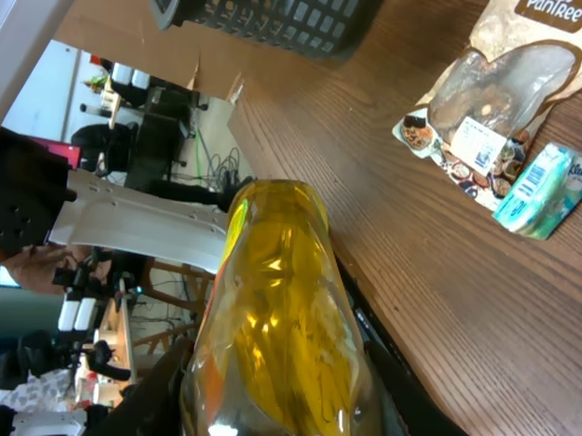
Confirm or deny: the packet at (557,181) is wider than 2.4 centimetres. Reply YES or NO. YES
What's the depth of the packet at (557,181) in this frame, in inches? 11.7 inches
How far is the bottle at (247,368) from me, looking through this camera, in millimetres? 77 millimetres
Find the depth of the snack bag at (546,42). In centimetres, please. 35.6 centimetres
